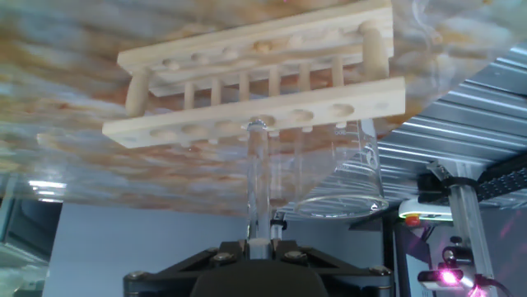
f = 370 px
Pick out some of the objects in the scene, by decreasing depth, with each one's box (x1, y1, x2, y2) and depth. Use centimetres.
- metal post: [382, 211, 398, 271]; 90.8 cm
- metal post: [427, 160, 498, 297]; 58.6 cm
- clear glass flask: [294, 120, 388, 219]; 34.7 cm

